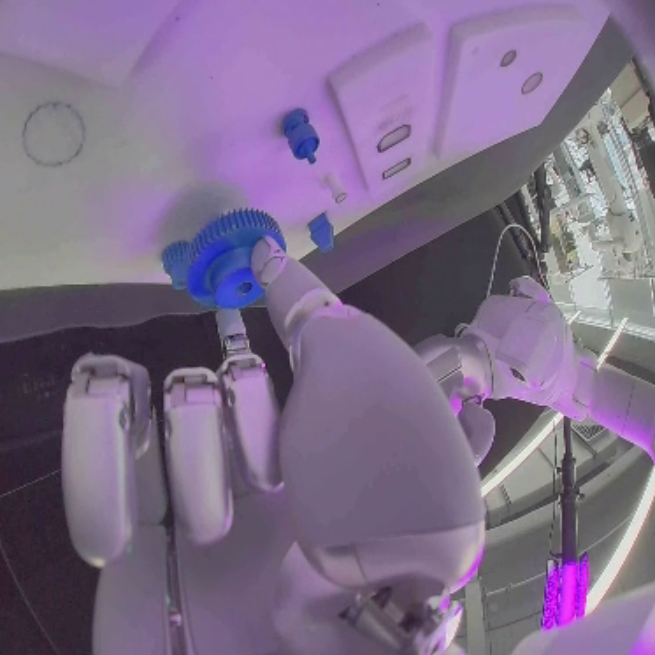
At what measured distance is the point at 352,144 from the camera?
0.450ft

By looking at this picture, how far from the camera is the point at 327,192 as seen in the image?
7.09 inches

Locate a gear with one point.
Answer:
(222, 255)

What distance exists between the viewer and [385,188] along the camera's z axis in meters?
0.199

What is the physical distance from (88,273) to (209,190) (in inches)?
3.57

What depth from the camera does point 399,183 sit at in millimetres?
203

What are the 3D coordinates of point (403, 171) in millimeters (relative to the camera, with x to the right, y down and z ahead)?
(65, -104, 180)

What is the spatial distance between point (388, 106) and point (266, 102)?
67 millimetres

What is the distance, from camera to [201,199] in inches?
4.56

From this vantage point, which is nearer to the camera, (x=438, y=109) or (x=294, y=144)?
(x=294, y=144)

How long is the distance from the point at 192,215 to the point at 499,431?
1.524m

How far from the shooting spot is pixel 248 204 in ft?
0.476

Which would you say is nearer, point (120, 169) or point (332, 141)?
point (120, 169)

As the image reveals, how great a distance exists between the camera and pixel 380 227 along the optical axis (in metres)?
0.320

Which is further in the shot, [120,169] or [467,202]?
[467,202]

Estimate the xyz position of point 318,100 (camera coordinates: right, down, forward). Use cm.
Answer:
(-0.2, -8.8, 9.7)

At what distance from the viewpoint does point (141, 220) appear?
99mm
